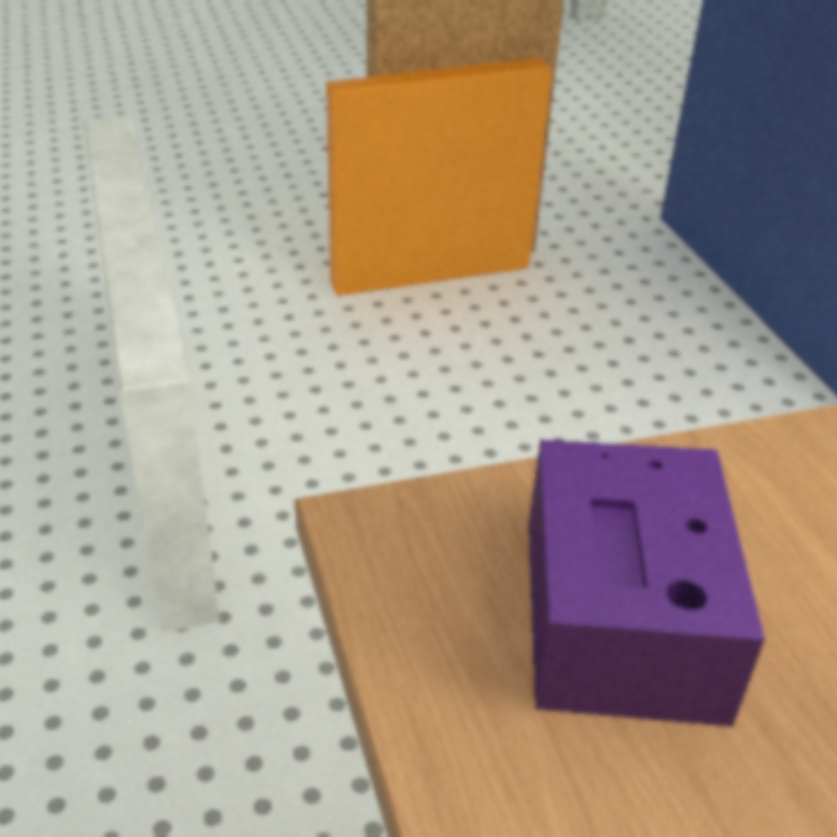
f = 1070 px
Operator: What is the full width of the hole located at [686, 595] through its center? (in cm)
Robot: About 1.9 centimetres
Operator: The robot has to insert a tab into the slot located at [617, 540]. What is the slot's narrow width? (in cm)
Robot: About 2.3 centimetres
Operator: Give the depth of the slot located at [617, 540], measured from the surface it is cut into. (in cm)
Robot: About 0.6 centimetres
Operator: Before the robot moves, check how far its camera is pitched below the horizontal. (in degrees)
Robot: About 39°
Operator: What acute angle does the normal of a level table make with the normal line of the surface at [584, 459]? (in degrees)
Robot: About 0°
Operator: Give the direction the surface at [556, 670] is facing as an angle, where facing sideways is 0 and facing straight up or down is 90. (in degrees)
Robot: About 0°
